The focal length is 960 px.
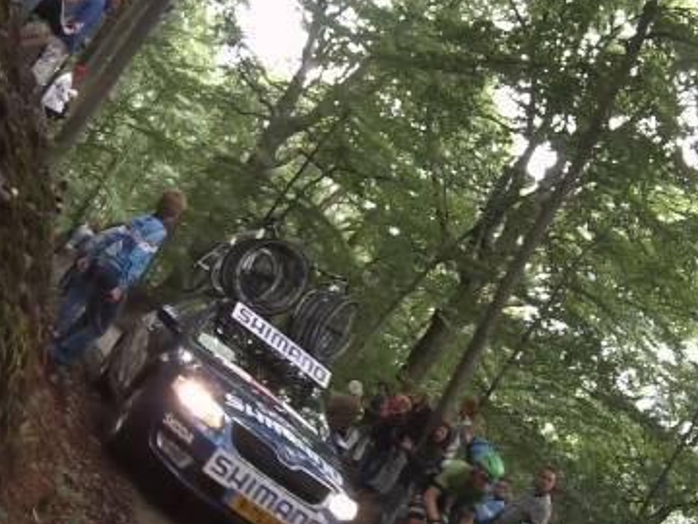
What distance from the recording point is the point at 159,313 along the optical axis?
10378mm

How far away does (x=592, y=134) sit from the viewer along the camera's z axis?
1223cm

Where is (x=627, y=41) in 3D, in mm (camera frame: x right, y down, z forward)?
(3545, -2803, 12263)

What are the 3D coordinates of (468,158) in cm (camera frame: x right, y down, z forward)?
(217, -189, 1750)

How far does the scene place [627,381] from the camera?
14.6 metres

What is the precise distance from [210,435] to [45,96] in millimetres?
5244

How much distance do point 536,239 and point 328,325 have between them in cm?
355

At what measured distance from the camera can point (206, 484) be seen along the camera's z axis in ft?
29.1

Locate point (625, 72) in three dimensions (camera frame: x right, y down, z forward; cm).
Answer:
(344, -235, 1196)

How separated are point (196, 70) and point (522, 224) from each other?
8428 millimetres

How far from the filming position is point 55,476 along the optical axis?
306 inches

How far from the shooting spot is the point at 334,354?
14.7m

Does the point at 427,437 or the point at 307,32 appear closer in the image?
the point at 427,437

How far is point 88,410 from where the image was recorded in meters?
10.2

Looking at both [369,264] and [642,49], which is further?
[369,264]

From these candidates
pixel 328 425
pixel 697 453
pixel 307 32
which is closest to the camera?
pixel 328 425

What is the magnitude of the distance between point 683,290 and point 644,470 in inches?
108

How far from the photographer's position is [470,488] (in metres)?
11.3

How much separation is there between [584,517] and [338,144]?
26.6 ft

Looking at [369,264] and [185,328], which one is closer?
[185,328]

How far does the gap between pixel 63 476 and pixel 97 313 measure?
2.25 metres

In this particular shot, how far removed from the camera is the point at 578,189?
13.7 m

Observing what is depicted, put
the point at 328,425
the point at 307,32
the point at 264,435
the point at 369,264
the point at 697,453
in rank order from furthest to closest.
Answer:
the point at 307,32, the point at 369,264, the point at 697,453, the point at 328,425, the point at 264,435
